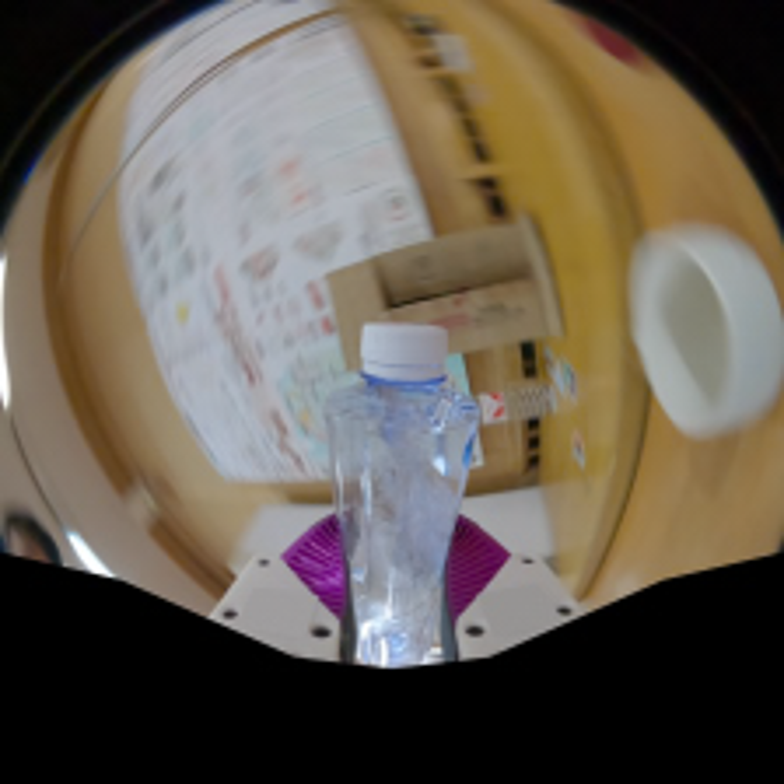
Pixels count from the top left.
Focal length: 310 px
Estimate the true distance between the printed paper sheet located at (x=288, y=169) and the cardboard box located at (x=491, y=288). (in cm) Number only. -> 62.2
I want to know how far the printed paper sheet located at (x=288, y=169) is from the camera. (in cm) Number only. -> 61.9
